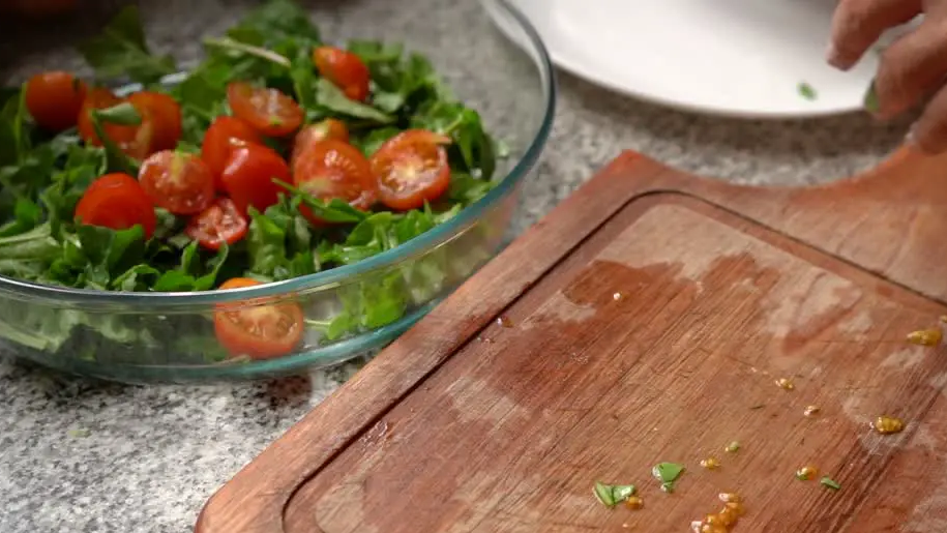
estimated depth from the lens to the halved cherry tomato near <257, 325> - 0.559 m
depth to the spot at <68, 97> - 0.645 m
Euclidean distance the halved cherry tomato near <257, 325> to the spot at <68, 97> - 0.144 m
